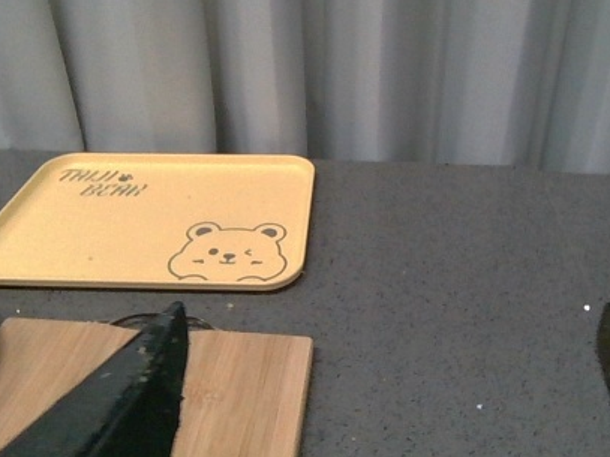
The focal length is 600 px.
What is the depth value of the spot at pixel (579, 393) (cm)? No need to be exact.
42 cm
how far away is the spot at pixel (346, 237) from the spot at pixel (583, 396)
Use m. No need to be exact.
0.25 m
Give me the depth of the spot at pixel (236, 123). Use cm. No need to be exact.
72 cm
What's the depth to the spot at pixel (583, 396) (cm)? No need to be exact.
42 cm
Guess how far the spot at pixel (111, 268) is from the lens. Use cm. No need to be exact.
55 cm
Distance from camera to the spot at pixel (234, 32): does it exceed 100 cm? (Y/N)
N
